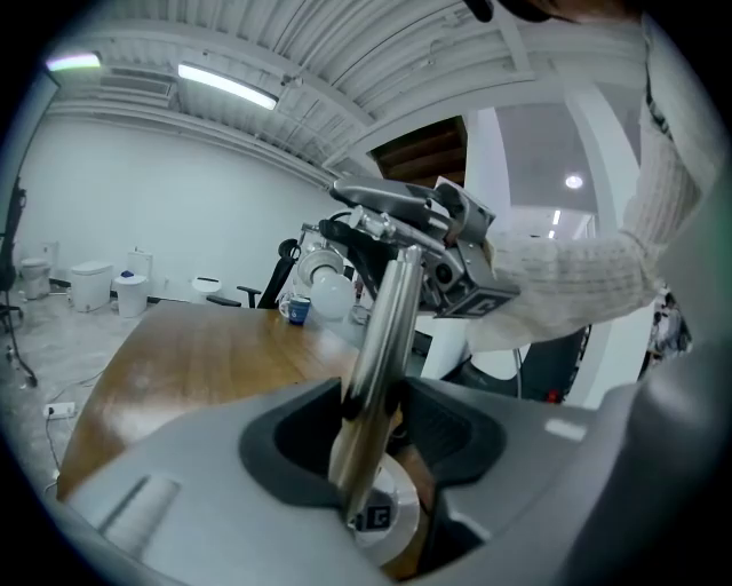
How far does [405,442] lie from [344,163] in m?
3.037

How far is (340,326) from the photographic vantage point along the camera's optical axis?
6.837 feet

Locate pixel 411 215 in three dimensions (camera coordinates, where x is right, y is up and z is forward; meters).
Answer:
(0.031, 0.059, 0.120)

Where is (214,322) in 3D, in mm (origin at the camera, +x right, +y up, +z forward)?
(-469, -83, 417)

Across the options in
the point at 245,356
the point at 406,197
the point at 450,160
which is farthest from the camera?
the point at 450,160

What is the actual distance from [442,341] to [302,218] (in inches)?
109.28

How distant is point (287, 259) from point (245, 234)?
1.711 metres

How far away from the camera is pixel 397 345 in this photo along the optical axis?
8.7cm

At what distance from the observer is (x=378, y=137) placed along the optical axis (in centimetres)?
152.4

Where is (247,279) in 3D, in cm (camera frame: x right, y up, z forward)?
(-181.0, 22.3, 226.0)

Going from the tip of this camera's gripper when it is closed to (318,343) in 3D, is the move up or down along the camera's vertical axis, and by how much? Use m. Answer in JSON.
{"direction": "down", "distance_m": 0.094}

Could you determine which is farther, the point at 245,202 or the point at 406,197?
the point at 245,202

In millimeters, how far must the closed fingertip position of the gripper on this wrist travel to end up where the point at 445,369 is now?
1197

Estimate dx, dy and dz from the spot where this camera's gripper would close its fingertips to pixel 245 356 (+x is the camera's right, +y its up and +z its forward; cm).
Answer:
(-28.0, -8.2, 21.0)

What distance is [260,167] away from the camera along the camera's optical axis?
1.999m

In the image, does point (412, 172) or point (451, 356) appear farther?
point (412, 172)

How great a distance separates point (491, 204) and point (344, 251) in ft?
5.202

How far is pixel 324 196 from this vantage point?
9.282 feet

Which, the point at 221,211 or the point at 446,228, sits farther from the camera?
the point at 221,211

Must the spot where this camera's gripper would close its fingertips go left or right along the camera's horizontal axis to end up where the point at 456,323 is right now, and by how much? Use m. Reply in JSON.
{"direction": "right", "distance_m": 0.566}

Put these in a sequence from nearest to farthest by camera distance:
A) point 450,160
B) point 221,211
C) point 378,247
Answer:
1. point 378,247
2. point 450,160
3. point 221,211

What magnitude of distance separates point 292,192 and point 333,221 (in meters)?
3.042

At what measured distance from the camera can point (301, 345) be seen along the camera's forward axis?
46.1 cm

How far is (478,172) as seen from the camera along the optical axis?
0.917m

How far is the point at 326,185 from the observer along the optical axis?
2.690 m

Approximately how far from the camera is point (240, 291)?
2.216 meters

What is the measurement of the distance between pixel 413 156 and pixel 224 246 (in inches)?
108.40
